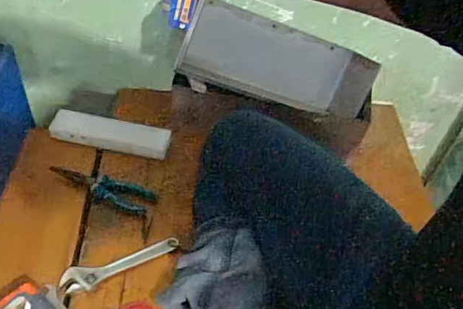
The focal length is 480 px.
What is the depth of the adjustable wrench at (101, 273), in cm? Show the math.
Opposite edges: (58, 283), (178, 247)
Physical size across the view ≈ 19.4 cm
Size in the image = √((178 − 58)² + (283 − 247)²) = 125 px
Depth = focal length × physical size ÷ size in the image = 480 × 19.4 ÷ 125 = 74.5 cm
